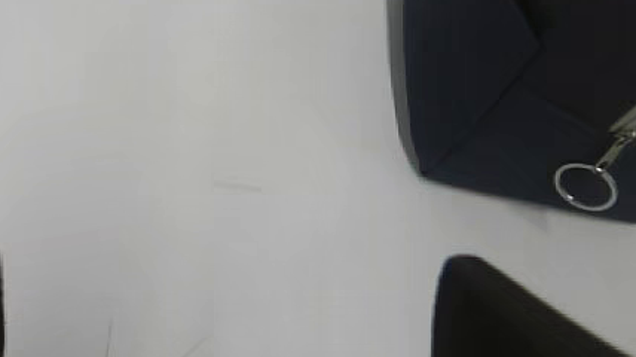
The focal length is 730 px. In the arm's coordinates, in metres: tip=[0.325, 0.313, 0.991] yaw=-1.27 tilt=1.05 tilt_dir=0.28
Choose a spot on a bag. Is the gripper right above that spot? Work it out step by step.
Bag: at (550, 24)
Spot straight below the gripper: below the picture
Offset right in the picture ≈ 0.151 m
Offset up in the picture ≈ 0.201 m
Picture right, in the arm's axes = (cos(yaw), sin(yaw)) = (cos(-1.27), sin(-1.27)) = (0.296, -0.955)
Picture up, in the arm's axes = (-sin(yaw), cos(yaw)) = (0.955, 0.296)
Move = offset right × picture right + offset up × picture up = 0.151 × (0.296, -0.955) + 0.201 × (0.955, 0.296) = (0.237, -0.085) m
Target = tip + move = (0.325, 0.313) + (0.237, -0.085) = (0.562, 0.228) m
Length of the move = √(0.237² + (-0.085)²) = 0.252 m
Lined up (within 0.02 m)? 0.252 ≥ 0.02, so no
